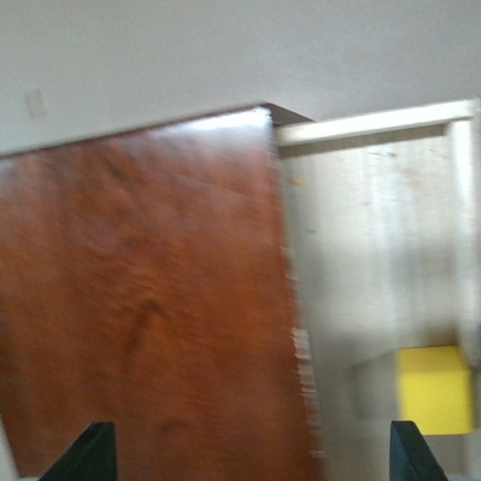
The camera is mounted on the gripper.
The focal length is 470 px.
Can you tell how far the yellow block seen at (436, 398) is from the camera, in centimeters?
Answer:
33.1
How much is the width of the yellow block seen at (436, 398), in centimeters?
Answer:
5.0
